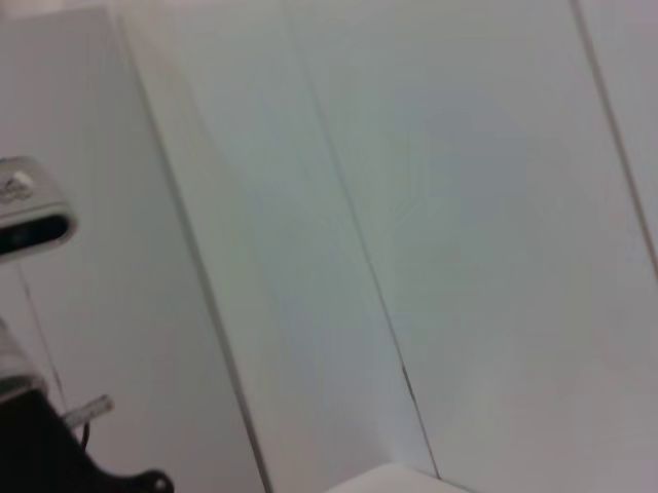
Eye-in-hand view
Q: depth from camera for pixel x=122, y=403
Answer in centimeters.
A: 145
Q: Which one is deeper in the image, pixel x=255, y=274 or pixel x=92, y=157?
A: pixel x=92, y=157
Q: Depth-wise, which is further back, pixel x=409, y=478 or pixel x=266, y=330?
A: pixel x=266, y=330
Q: camera distance: pixel x=511, y=166 less than pixel x=194, y=161? Answer yes or no.
A: Yes
